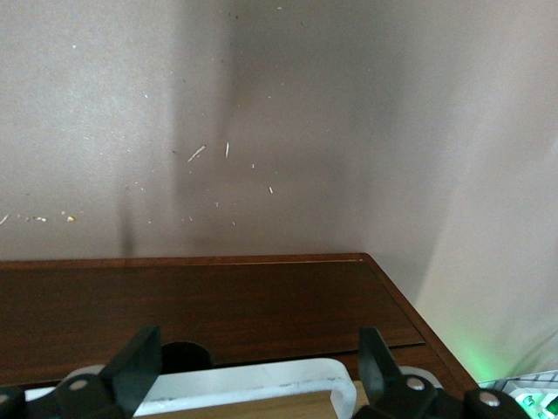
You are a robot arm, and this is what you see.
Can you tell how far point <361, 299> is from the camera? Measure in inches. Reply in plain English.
The camera sees point <361, 299> at a depth of 10.2 in.
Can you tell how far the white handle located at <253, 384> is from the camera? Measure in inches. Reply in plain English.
The camera sees the white handle located at <253, 384> at a depth of 5.7 in.
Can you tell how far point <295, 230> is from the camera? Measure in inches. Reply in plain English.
The camera sees point <295, 230> at a depth of 11.8 in.
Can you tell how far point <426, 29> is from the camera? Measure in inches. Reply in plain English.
The camera sees point <426, 29> at a depth of 9.9 in.
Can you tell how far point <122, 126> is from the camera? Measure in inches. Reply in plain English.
The camera sees point <122, 126> at a depth of 9.0 in.
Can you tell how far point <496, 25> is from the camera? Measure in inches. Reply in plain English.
The camera sees point <496, 25> at a depth of 10.3 in.
